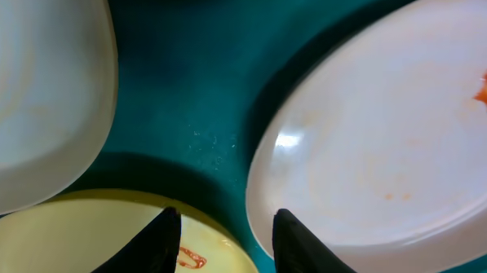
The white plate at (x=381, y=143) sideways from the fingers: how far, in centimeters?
Roughly 8.5 centimeters right.
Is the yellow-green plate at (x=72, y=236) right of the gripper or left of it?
Left, I think.
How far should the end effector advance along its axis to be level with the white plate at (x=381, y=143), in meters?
About 0.055 meters along the axis.
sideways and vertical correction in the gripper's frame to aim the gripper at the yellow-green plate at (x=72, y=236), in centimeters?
Shift 9.4 centimeters left and 5.9 centimeters down.
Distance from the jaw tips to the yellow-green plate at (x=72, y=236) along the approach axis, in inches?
About 1.7 inches, forward only.
